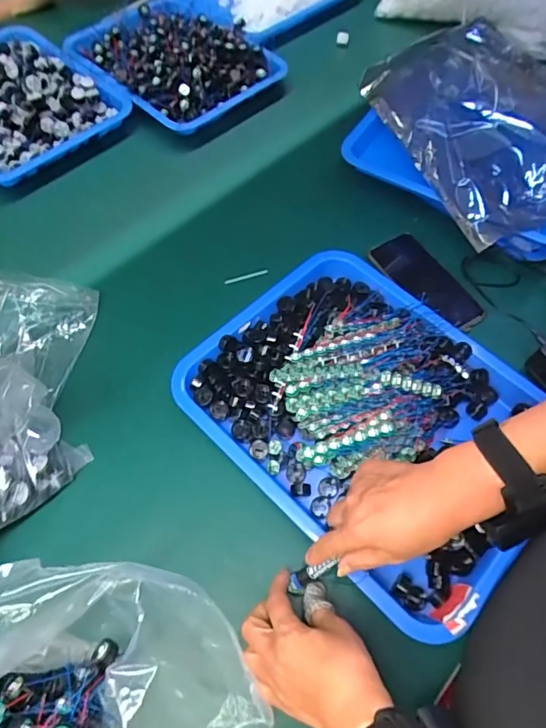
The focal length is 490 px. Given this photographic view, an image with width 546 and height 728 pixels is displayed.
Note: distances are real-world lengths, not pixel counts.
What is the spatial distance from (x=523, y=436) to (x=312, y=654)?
0.761 feet

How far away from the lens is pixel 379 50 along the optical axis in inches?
34.00

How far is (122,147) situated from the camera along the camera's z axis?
2.447 ft

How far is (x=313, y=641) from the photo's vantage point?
0.394 metres

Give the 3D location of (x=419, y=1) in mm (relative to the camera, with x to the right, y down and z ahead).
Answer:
(250, -618, 830)

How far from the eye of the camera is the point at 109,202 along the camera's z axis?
78.1 cm

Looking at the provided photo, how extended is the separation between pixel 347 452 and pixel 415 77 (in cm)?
55.0

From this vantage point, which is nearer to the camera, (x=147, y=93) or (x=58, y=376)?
(x=58, y=376)

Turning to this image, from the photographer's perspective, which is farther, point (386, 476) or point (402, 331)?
point (402, 331)

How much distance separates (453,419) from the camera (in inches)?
21.64

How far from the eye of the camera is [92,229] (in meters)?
0.777

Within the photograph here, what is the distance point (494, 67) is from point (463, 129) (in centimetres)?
10.2

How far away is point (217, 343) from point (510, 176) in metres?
0.456

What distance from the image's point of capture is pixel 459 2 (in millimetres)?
838

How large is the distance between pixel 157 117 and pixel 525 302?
23.30 inches

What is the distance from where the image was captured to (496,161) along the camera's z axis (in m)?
0.669

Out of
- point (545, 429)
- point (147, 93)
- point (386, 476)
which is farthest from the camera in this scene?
point (147, 93)

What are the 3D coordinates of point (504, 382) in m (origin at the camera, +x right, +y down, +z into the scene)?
(0.269, 0.022, 0.573)

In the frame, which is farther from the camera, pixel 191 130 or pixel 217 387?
pixel 191 130

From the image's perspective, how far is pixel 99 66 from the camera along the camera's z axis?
76.7 cm

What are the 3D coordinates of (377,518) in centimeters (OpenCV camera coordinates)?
(8.3, 12.3, 39.5)

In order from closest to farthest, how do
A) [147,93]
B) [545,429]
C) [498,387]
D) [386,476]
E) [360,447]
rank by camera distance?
[545,429] → [386,476] → [360,447] → [498,387] → [147,93]

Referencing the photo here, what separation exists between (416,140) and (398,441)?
0.429 metres
